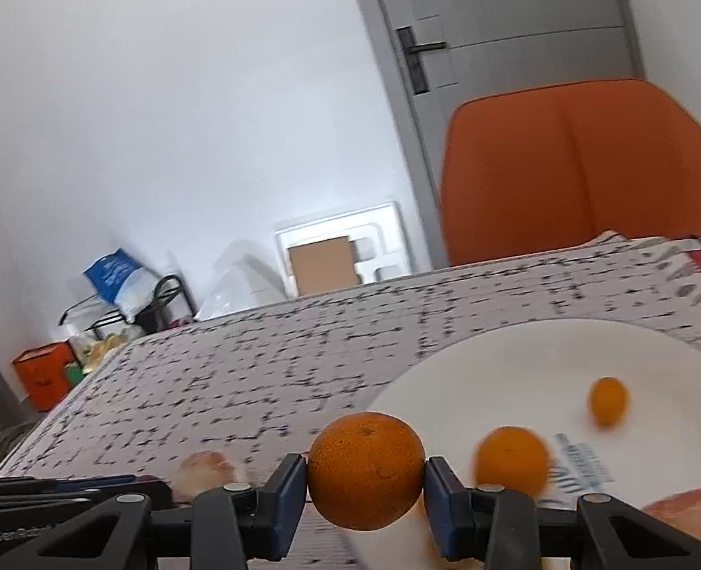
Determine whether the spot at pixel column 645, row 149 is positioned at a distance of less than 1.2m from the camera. yes
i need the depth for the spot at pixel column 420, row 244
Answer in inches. roughly 69.2in
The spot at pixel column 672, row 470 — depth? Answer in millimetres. roughly 187mm
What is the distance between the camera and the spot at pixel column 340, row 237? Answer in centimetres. roughly 175.9cm
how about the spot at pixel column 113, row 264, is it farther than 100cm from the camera yes
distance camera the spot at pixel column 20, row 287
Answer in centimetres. roughly 216.8cm
